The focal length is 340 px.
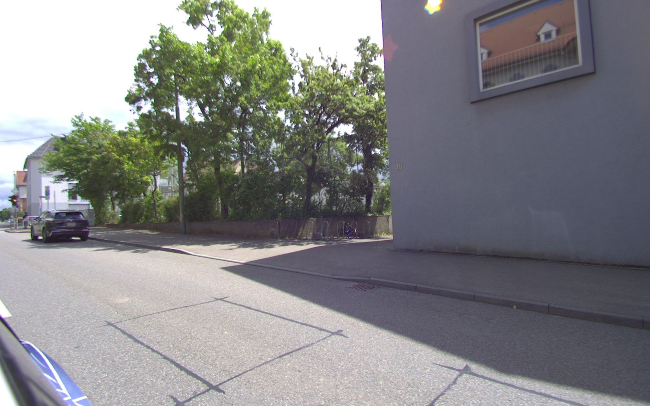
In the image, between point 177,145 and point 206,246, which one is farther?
point 177,145

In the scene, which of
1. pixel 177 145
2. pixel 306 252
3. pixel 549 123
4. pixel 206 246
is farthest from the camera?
pixel 177 145

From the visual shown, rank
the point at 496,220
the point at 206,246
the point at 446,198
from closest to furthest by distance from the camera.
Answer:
the point at 496,220
the point at 446,198
the point at 206,246

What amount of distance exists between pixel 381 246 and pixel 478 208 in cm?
316

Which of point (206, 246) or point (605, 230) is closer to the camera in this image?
point (605, 230)

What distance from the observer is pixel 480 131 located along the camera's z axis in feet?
29.5

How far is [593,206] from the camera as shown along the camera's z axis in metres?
7.44

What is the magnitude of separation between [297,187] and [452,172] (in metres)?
8.19

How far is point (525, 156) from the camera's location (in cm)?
831

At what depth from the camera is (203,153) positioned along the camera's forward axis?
15.3 m

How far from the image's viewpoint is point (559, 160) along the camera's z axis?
7847 millimetres

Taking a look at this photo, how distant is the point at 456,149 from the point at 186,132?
12.8 metres

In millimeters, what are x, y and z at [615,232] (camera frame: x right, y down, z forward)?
(6296, 633, 7191)

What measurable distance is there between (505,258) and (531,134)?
302 cm

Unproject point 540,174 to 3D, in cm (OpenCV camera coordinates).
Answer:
(529, -65, 810)

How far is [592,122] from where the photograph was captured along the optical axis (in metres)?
7.45

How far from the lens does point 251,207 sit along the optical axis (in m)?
17.0

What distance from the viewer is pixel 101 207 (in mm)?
30422

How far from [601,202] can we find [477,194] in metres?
2.53

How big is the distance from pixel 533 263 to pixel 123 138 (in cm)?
2921

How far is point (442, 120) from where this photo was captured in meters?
9.67

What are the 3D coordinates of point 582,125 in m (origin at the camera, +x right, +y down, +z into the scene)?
(5.89, -1.66, 7.57)

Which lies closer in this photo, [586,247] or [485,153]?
[586,247]
